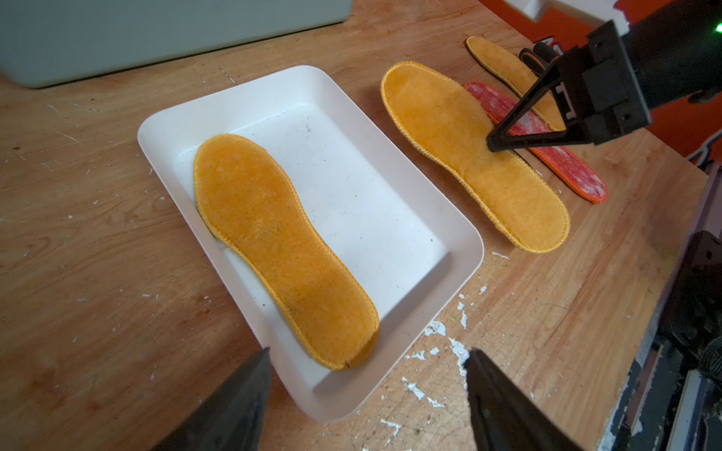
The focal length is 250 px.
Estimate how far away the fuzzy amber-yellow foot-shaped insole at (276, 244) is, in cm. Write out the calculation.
True size ≈ 23.7 cm
Edge pixels: (207, 140), (356, 364)
Size in the image = √((356 − 207)² + (364 − 140)²) = 269 px
Distance from the camera = focal length × true size / size in the image = 250 × 23.7 / 269 = 22.0 cm
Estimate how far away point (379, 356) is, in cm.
19.4
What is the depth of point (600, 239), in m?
0.306
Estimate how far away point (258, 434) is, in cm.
8.6
